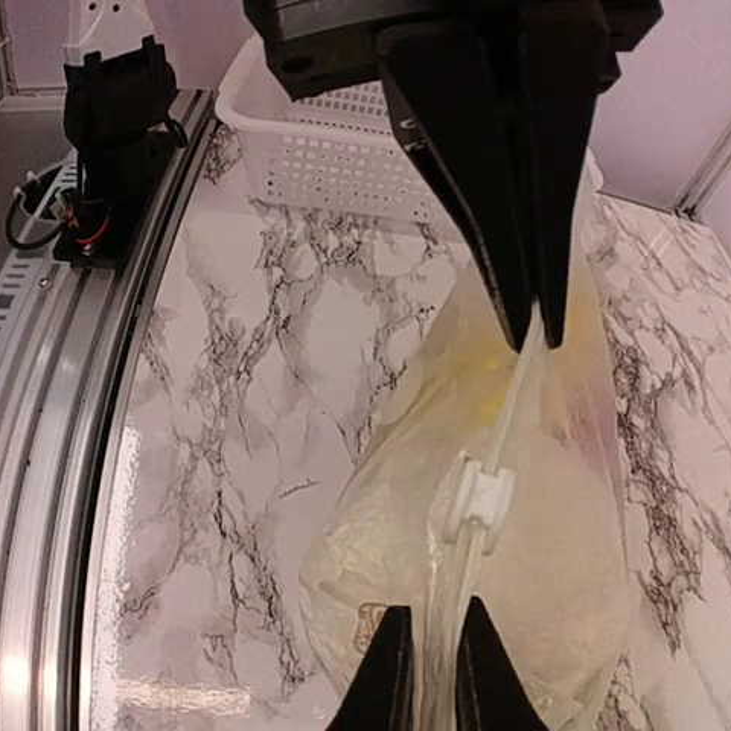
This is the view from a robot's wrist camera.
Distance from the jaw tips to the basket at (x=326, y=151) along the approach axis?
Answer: Roughly 36.6 cm
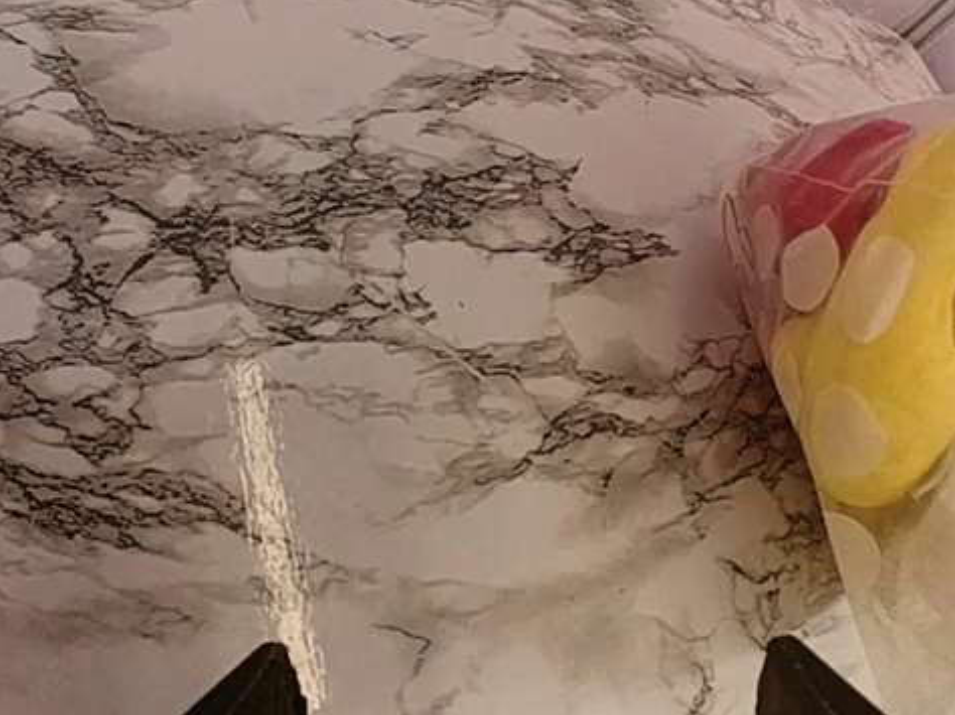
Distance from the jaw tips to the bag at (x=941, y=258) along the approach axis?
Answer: Roughly 8.5 cm
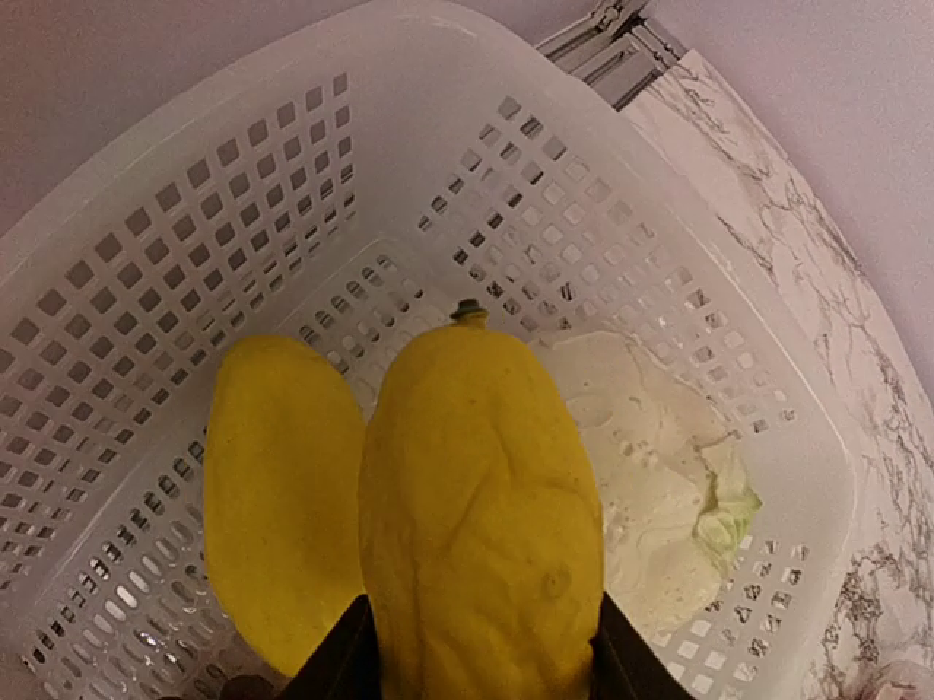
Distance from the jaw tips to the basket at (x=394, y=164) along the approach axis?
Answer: Roughly 13.5 cm
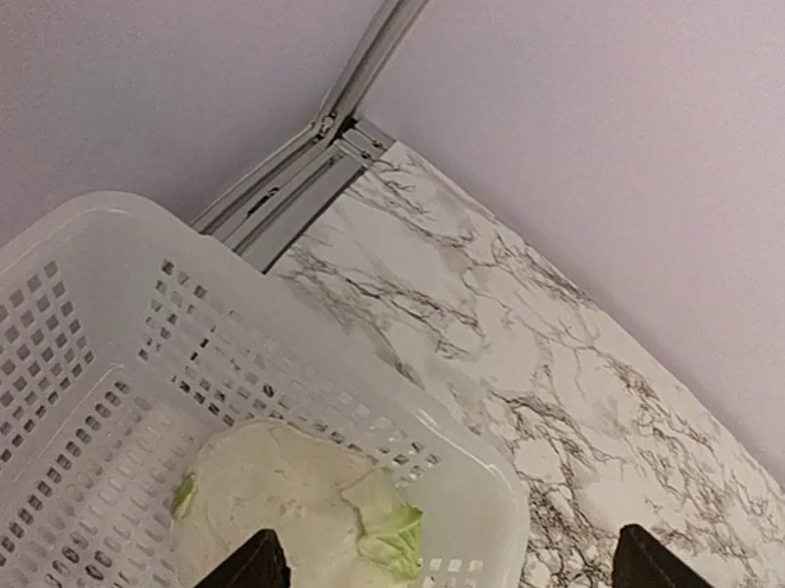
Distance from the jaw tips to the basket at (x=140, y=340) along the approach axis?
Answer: Roughly 13.1 cm
